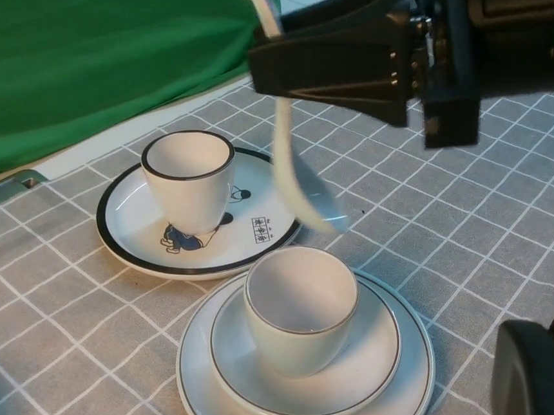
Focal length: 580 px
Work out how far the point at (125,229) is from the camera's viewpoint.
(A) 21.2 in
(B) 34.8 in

A

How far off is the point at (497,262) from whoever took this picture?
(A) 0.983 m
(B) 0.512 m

B

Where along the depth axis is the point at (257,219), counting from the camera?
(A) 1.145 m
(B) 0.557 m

B

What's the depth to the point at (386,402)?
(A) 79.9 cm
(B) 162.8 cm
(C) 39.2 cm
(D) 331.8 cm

C

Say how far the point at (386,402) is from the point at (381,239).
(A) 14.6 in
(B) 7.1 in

B

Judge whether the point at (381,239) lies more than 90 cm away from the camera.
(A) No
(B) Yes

A

